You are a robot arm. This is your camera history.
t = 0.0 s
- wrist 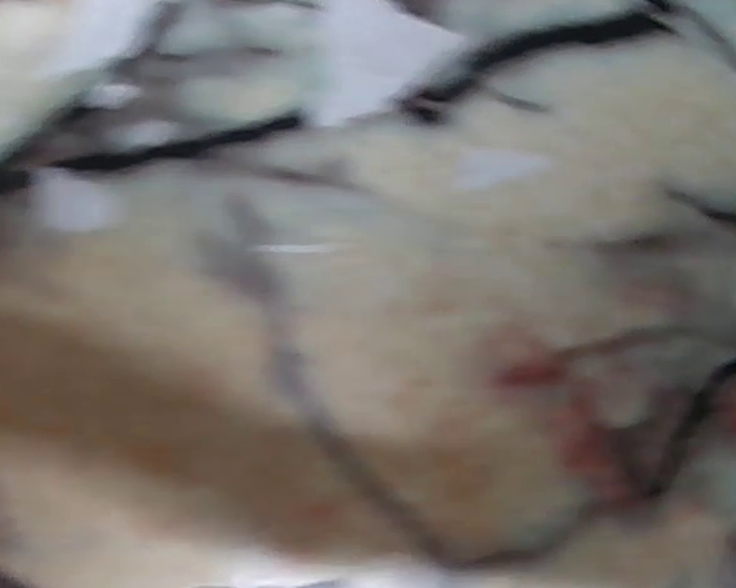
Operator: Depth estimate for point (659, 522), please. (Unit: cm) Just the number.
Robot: 11.8
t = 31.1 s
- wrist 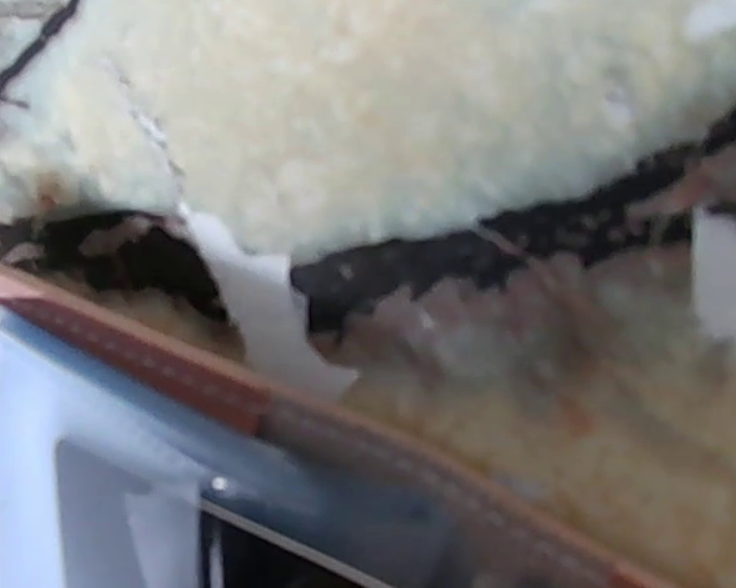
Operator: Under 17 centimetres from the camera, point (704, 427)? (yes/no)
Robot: yes
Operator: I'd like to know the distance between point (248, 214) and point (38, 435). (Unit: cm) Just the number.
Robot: 3.9
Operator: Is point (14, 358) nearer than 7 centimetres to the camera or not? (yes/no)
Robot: no
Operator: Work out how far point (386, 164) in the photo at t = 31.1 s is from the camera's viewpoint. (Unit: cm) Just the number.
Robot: 8.7
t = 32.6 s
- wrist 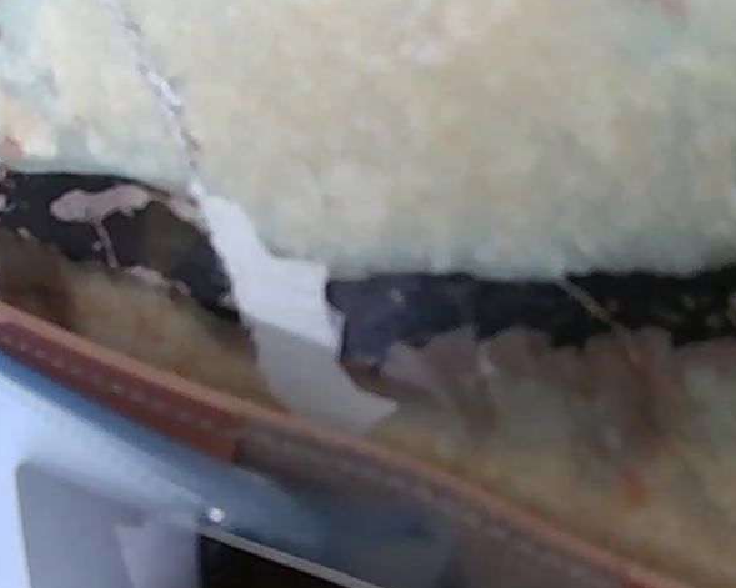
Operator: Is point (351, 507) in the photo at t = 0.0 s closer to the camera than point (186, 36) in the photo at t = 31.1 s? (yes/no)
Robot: no
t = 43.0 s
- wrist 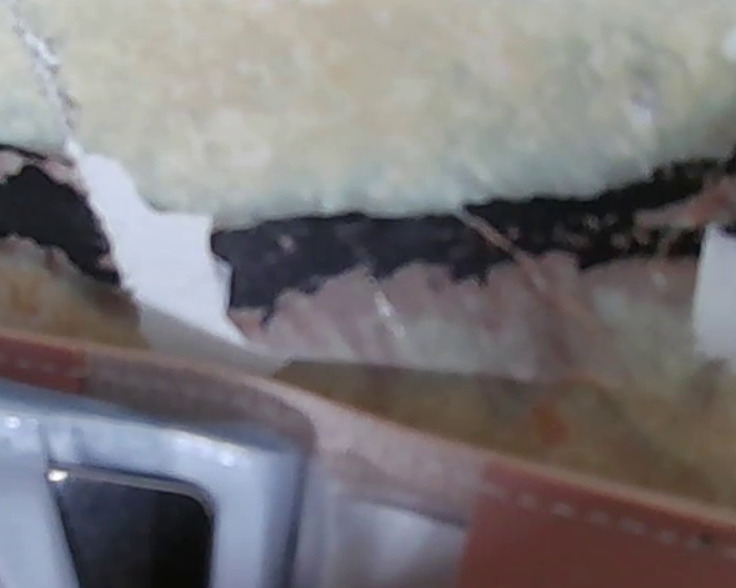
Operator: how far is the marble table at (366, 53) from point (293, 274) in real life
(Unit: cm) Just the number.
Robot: 2.2
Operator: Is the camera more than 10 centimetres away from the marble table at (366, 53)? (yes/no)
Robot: no
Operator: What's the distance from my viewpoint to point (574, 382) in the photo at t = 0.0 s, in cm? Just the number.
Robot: 12.0
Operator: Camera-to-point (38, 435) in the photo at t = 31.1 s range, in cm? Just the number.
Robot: 10.0
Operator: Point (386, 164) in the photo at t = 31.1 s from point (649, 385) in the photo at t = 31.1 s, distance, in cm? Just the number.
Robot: 3.5
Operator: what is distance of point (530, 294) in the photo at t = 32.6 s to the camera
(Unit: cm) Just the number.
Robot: 7.6
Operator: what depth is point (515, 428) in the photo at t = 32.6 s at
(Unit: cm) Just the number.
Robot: 7.9
